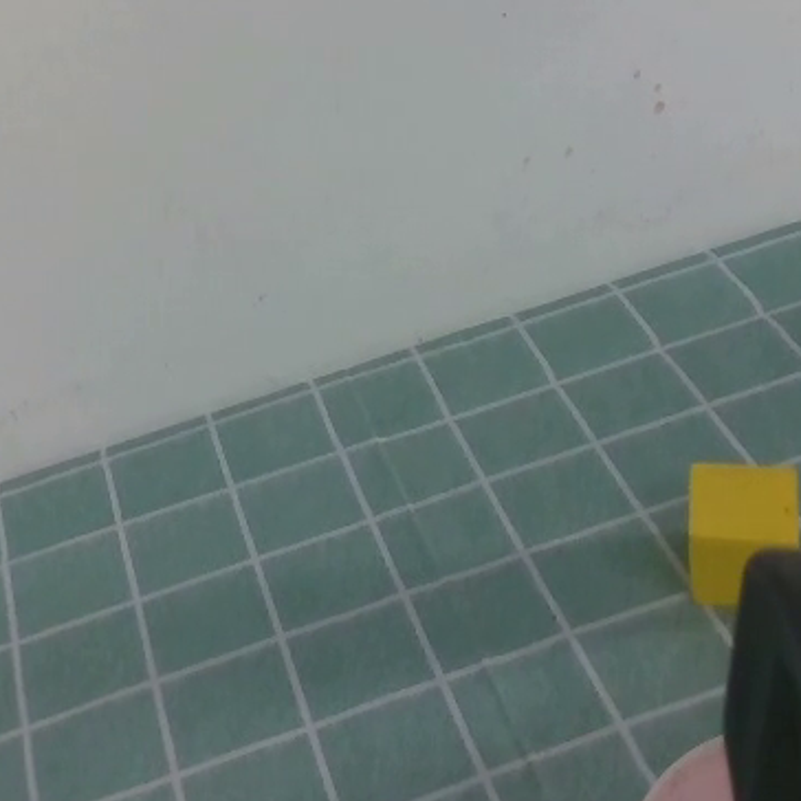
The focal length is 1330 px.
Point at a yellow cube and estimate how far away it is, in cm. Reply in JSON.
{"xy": [742, 502], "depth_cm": 47.8}
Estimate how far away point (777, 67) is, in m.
0.62
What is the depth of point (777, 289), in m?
0.63
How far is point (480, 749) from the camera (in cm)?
46.1
